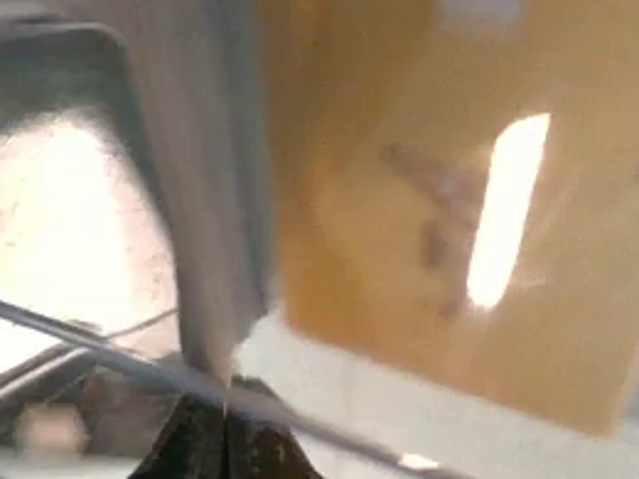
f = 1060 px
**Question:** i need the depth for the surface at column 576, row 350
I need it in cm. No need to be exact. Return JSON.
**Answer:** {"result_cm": 15}

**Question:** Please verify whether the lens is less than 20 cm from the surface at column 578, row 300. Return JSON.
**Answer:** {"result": true}

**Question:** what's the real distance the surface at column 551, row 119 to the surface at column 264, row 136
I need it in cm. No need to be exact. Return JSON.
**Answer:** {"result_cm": 4}

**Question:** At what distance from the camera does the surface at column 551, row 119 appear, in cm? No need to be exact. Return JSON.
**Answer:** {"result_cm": 12}

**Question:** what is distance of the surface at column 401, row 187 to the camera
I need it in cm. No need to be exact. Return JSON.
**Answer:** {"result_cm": 14}

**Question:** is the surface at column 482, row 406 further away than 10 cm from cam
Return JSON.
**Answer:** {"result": true}

